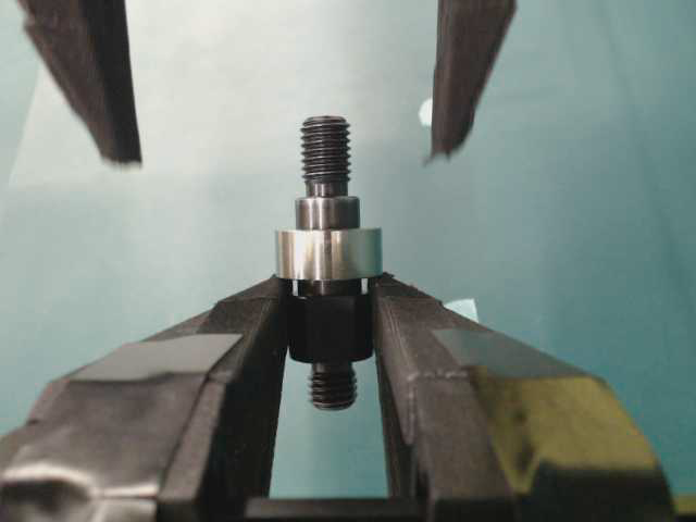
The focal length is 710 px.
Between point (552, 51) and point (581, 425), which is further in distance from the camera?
point (552, 51)

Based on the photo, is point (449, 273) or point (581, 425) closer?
point (581, 425)

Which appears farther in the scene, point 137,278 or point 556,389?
point 137,278

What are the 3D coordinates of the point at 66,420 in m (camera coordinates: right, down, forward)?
(-0.028, 0.015, 0.071)

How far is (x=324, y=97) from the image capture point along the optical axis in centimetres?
29.9

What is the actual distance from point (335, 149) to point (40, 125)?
0.687 ft

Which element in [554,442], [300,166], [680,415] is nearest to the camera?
[554,442]

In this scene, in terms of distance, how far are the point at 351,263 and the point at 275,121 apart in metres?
0.164

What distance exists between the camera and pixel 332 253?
146mm

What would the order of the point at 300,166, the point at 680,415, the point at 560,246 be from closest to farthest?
the point at 680,415 < the point at 560,246 < the point at 300,166

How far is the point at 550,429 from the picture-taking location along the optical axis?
6.9cm

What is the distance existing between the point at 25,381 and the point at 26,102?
136 mm

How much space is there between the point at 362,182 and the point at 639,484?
22.1cm

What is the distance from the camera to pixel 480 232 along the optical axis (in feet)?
0.853

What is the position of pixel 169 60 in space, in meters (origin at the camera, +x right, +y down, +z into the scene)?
(-0.079, -0.096, 0.321)

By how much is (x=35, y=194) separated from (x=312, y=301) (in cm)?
19.2

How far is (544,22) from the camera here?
30.5cm

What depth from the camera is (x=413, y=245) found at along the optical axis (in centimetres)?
26.0

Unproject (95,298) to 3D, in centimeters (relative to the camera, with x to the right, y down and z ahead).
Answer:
(-9.3, 1.0, 26.5)

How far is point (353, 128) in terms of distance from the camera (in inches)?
11.39

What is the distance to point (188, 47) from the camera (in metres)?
0.323

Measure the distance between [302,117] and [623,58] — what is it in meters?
0.134

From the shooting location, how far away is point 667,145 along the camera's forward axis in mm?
268
